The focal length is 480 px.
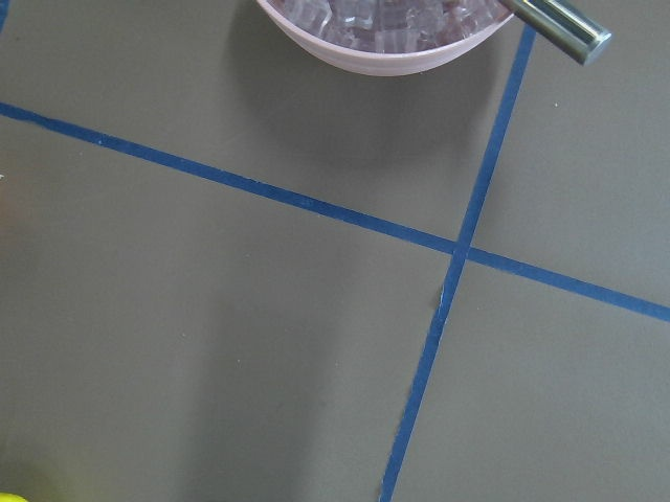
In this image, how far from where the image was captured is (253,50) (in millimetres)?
373

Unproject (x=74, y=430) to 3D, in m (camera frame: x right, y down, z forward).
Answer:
(-0.198, 0.137, 0.366)

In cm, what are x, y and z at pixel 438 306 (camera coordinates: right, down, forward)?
(7.5, 4.3, 35.8)

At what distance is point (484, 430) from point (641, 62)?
11.70 inches

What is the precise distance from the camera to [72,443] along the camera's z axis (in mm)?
365

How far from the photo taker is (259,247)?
1.201 ft

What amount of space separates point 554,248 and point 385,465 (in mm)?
202

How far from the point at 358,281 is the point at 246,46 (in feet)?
0.659

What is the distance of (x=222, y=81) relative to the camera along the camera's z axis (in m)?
0.373

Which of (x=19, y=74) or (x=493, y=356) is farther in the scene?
(x=19, y=74)

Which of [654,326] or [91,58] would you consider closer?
[654,326]

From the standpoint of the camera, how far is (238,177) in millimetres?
369

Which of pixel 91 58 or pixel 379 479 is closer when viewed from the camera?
pixel 379 479

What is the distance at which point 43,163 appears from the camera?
37.7cm

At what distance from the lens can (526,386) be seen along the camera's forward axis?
35.2 cm

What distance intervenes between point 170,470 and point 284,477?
0.086 m

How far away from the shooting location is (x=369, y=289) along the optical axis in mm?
361

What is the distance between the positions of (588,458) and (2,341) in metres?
0.447

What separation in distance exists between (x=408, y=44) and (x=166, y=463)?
1.127ft

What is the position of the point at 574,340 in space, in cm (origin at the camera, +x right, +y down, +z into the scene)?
(17.3, 6.6, 35.2)

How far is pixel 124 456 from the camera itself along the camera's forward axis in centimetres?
36.3
